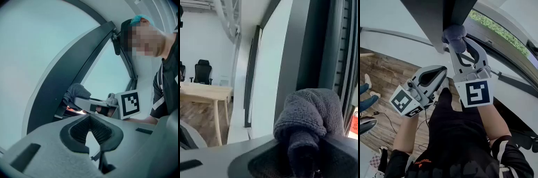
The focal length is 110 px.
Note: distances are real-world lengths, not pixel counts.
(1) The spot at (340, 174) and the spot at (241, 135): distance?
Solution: 191.2 cm
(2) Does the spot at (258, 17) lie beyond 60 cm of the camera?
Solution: Yes
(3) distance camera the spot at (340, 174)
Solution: 5.6 cm
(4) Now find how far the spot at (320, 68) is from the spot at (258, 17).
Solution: 162.0 cm
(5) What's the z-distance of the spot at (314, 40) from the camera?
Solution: 12.1 cm
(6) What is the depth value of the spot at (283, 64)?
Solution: 18.2 cm
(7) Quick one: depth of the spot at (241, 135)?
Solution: 176.7 cm
